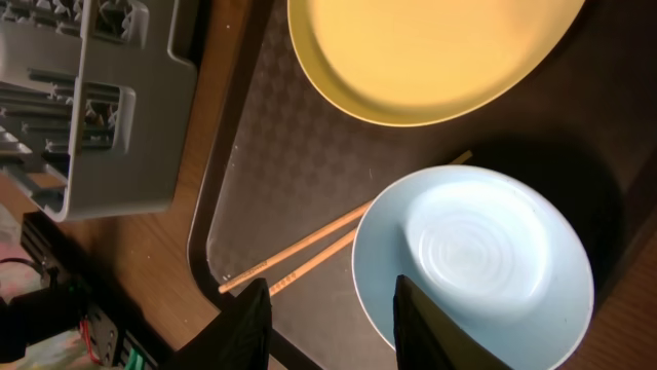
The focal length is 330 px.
Of the white bowl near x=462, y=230 and the yellow plate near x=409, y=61, which is nearer to your fingertips?

white bowl

Would the gripper still be short of the brown tray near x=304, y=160 after advancing 290 mm in the direction it points? Answer yes or no.

No

How far left or right of the fingertips is the brown tray (millimetres)? Number only. Use signs: + is right.

-19

